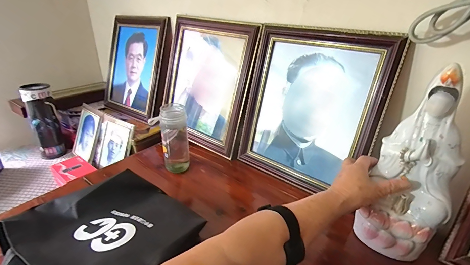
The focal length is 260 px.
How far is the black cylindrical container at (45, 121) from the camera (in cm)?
95.8
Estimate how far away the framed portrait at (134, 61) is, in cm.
96.0
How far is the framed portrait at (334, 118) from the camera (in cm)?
59.7
